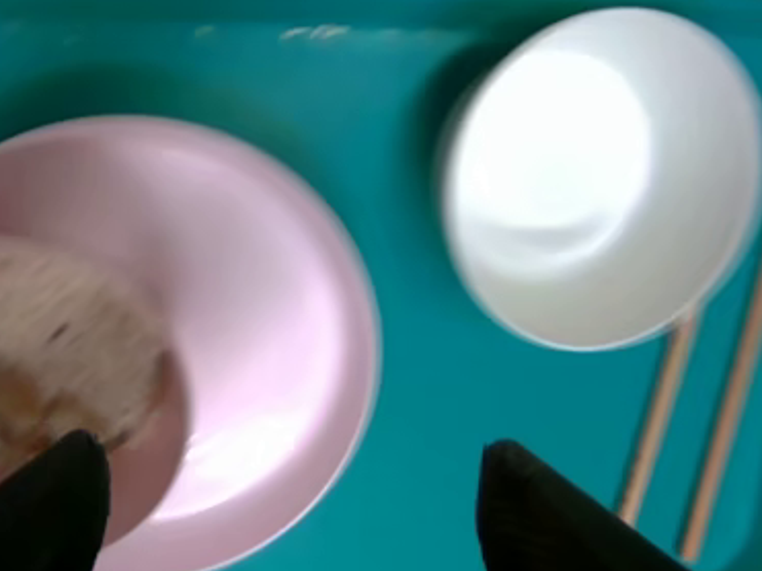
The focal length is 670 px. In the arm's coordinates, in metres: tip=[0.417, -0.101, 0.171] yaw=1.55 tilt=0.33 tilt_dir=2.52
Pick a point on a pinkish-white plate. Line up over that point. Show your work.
Pinkish-white plate: at (144, 194)
Where the gripper would land: (210, 238)
Gap right in the picture ~ -0.023 m
Gap up in the picture ~ 0.018 m
Picture right, in the arm's axes = (cos(yaw), sin(yaw)) = (cos(1.55), sin(1.55)) = (0.021, 1.000)
Picture up, in the arm's axes = (-sin(yaw), cos(yaw)) = (-1.000, 0.021)
Move = gap right * picture right + gap up * picture up = -0.023 * (0.021, 1.000) + 0.018 * (-1.000, 0.021) = (-0.018, -0.023) m
Target = tip + move = (0.417, -0.101) + (-0.018, -0.023) = (0.399, -0.124) m
Length of the move = sqrt((-0.018)**2 + (-0.023)**2) = 0.029 m
Lined up already (within 0.02 m)? 0.029 >= 0.02, so no
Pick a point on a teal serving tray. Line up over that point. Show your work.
Teal serving tray: at (323, 66)
Where the gripper would land: (210, 238)
Gap right in the picture ~ 0.044 m
Gap up in the picture ~ 0.065 m
Picture right, in the arm's axes = (cos(yaw), sin(yaw)) = (cos(1.55), sin(1.55)) = (0.021, 1.000)
Picture up, in the arm's axes = (-sin(yaw), cos(yaw)) = (-1.000, 0.021)
Move = gap right * picture right + gap up * picture up = 0.044 * (0.021, 1.000) + 0.065 * (-1.000, 0.021) = (-0.064, 0.045) m
Target = tip + move = (0.417, -0.101) + (-0.064, 0.045) = (0.353, -0.056) m
Length of the move = sqrt((-0.064)**2 + 0.045**2) = 0.078 m
Lined up already (within 0.02 m)? 0.078 >= 0.02, so no
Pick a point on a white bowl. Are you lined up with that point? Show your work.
White bowl: at (606, 177)
Where the gripper would land: (210, 238)
Gap right in the picture ~ 0.166 m
Gap up in the picture ~ 0.022 m
Picture right, in the arm's axes = (cos(yaw), sin(yaw)) = (cos(1.55), sin(1.55)) = (0.021, 1.000)
Picture up, in the arm's axes = (-sin(yaw), cos(yaw)) = (-1.000, 0.021)
Move = gap right * picture right + gap up * picture up = 0.166 * (0.021, 1.000) + 0.022 * (-1.000, 0.021) = (-0.019, 0.166) m
Target = tip + move = (0.417, -0.101) + (-0.019, 0.166) = (0.398, 0.065) m
Length of the move = sqrt((-0.019)**2 + 0.166**2) = 0.167 m
Lined up (within 0.02 m)? 0.167 >= 0.02, so no
